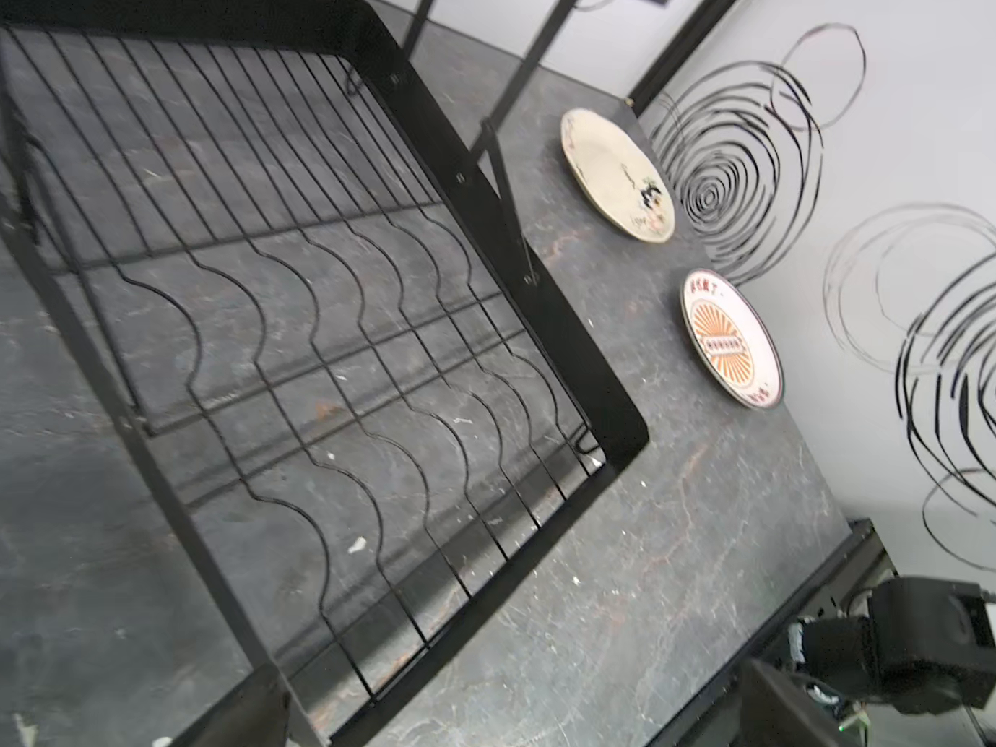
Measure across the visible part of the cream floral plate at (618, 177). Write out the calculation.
Real size ~ 20.0 cm
Edges: (563, 116), (670, 237)
Size in pixels = sqrt((670 - 563)**2 + (237 - 116)**2) = 162 px
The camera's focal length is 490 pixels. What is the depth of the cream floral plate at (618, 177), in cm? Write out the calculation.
Depth = focal length * real size / size in pixels = 490 * 20.0 / 162 = 60.5 cm
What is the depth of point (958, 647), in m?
0.350
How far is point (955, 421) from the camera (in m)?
0.598
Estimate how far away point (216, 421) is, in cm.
26.9
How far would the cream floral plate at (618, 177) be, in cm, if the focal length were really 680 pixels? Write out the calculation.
Depth = focal length * real size / size in pixels = 680 * 20.0 / 162 = 84.0 cm
